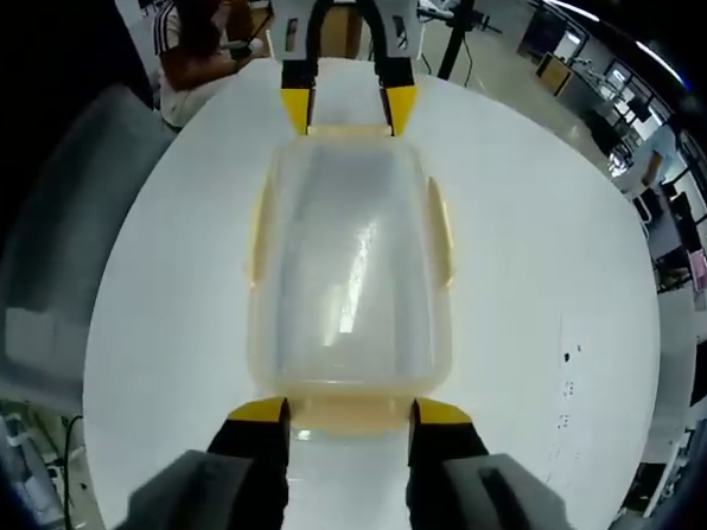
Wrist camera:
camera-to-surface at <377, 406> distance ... 11 centimetres
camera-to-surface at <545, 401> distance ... 19 centimetres
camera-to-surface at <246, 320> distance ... 20 centimetres
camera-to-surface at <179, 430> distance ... 15 centimetres
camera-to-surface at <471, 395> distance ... 19 centimetres
